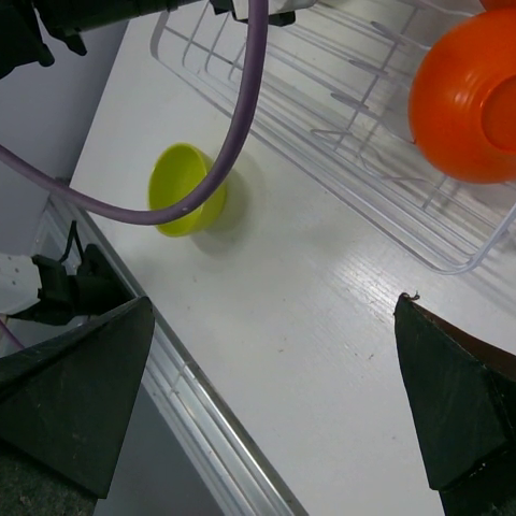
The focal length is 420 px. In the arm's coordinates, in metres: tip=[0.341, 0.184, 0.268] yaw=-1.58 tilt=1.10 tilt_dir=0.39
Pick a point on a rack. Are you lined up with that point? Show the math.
Rack: pixel (339, 69)
Spot straight below the gripper: (470, 299)
Error right in the image ~ -0.119 m
Error up in the image ~ 0.236 m
Image right, in the arm's axes = (cos(yaw), sin(yaw)) = (cos(-1.58), sin(-1.58)) = (-0.009, -1.000)
Image up, in the arm's axes = (-sin(yaw), cos(yaw)) = (1.000, -0.009)
Move = error right * image right + error up * image up = -0.119 * (-0.009, -1.000) + 0.236 * (1.000, -0.009) = (0.237, 0.117) m
New position = tip + move = (0.341, 0.184) + (0.237, 0.117) = (0.578, 0.301) m
Length of the move = sqrt(0.237**2 + 0.117**2) = 0.264 m
Lined up (within 0.02 m)? 0.264 >= 0.02, so no
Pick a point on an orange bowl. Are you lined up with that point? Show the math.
Orange bowl: pixel (499, 91)
Spot straight below the gripper: (470, 299)
Error right in the image ~ 0.050 m
Error up in the image ~ 0.118 m
Image right, in the arm's axes = (cos(yaw), sin(yaw)) = (cos(-1.58), sin(-1.58)) = (-0.009, -1.000)
Image up, in the arm's axes = (-sin(yaw), cos(yaw)) = (1.000, -0.009)
Move = error right * image right + error up * image up = 0.050 * (-0.009, -1.000) + 0.118 * (1.000, -0.009) = (0.118, -0.051) m
New position = tip + move = (0.341, 0.184) + (0.118, -0.051) = (0.459, 0.133) m
Length of the move = sqrt(0.118**2 + (-0.051)**2) = 0.129 m
Lined up (within 0.02 m)? 0.129 >= 0.02, so no
